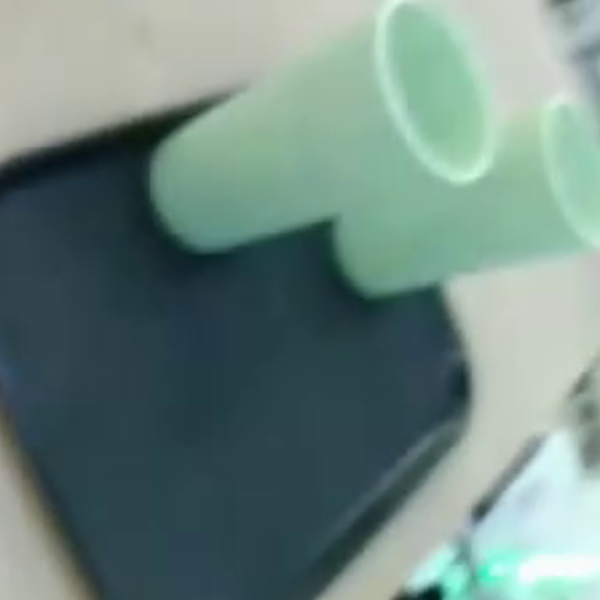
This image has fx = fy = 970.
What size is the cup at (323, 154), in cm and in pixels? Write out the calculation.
Physical size: about 17.6 cm
Opposite edges: (181, 243), (475, 60)
Size in pixels = sqrt((475 - 181)^2 + (243 - 60)^2) = 346 px
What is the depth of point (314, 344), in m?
0.571
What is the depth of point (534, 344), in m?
0.783
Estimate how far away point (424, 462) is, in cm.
62.4
